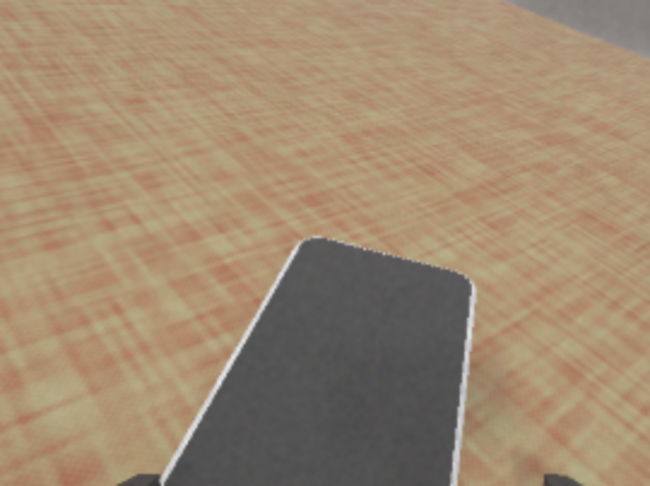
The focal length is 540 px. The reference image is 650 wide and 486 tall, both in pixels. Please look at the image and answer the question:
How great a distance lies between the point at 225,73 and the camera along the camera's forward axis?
14.88 inches

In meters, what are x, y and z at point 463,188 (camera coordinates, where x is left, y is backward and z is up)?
(-0.076, -0.287, 0.029)

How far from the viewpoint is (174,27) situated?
439mm

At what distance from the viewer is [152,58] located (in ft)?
1.253

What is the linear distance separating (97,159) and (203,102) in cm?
8.7

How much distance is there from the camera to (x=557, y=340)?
196 mm

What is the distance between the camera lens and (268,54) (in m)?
0.420

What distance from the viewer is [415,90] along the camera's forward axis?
0.400 metres

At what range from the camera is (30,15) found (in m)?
0.418

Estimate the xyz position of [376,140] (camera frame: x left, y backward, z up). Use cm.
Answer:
(-3.2, -32.3, 5.9)

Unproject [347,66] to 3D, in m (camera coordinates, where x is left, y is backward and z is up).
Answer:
(-0.020, -0.422, 0.131)

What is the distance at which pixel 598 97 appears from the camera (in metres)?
0.444

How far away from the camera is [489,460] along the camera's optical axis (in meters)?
0.151
